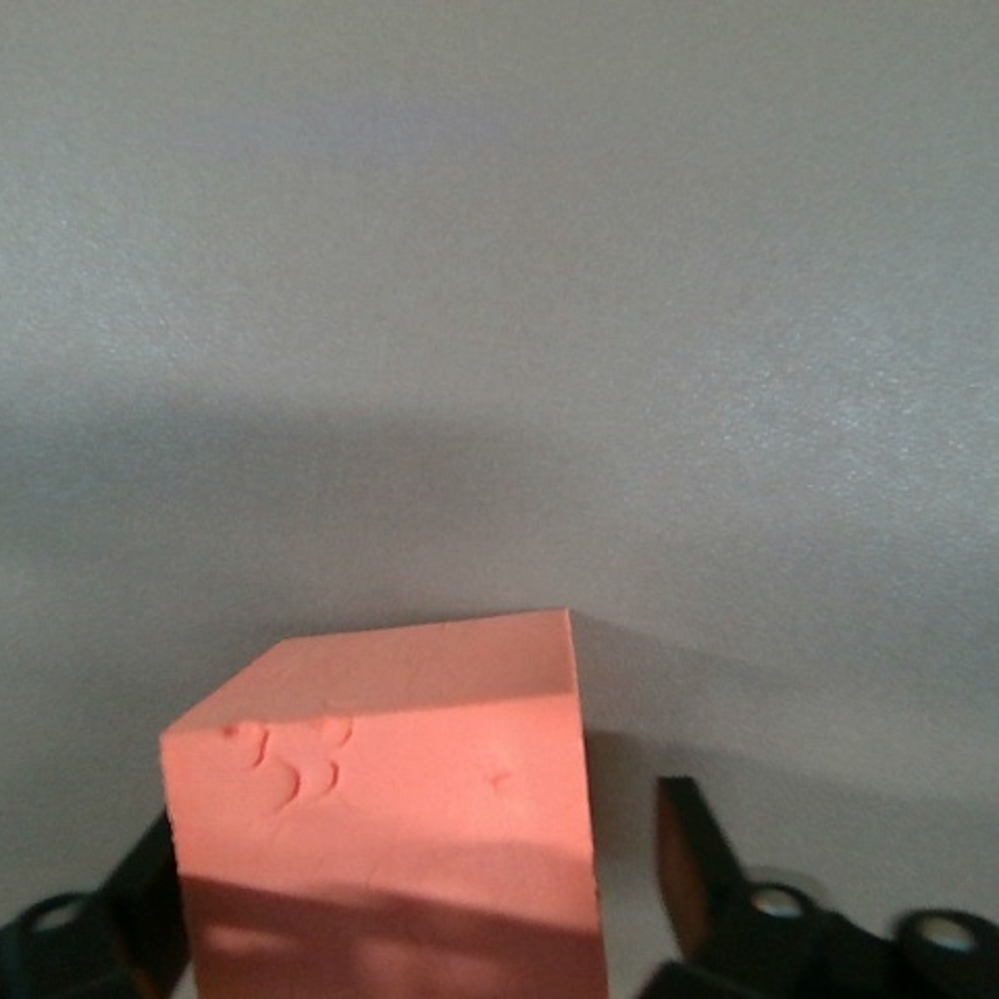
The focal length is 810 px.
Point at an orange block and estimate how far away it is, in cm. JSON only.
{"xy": [377, 791], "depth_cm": 11.3}
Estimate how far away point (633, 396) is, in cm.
16.7
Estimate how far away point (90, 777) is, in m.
0.179
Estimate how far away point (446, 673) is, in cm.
13.4
